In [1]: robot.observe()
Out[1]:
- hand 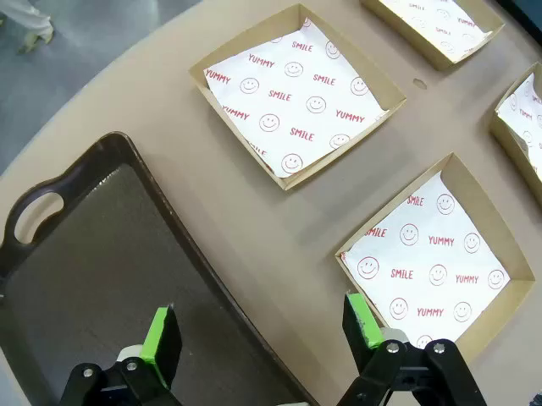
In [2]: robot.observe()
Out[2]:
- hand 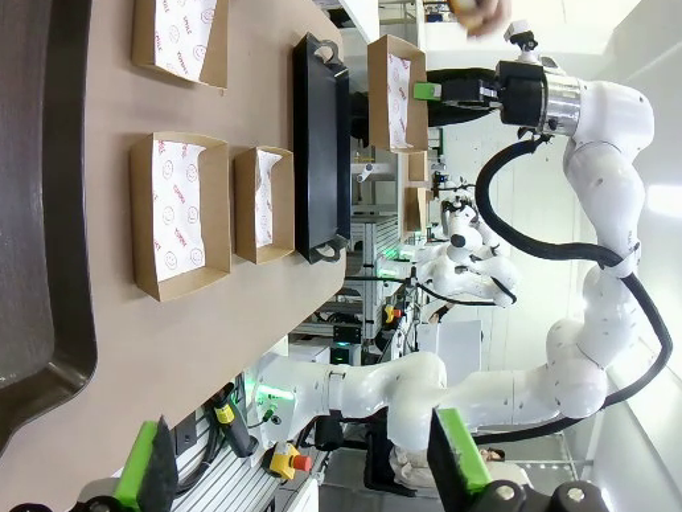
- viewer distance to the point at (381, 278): 257.5 centimetres
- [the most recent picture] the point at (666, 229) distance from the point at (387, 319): 201.0 centimetres
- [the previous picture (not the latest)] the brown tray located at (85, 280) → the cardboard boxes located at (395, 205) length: 29.0 centimetres
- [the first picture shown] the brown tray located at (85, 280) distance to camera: 25.7 centimetres
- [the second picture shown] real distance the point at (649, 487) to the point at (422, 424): 288.4 centimetres
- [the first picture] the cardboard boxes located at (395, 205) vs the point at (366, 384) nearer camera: the point at (366, 384)
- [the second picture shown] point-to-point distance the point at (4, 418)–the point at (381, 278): 238.2 centimetres
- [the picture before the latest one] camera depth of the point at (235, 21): 29.2 centimetres
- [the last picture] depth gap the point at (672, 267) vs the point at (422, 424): 175.9 centimetres
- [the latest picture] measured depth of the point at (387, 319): 269.3 centimetres
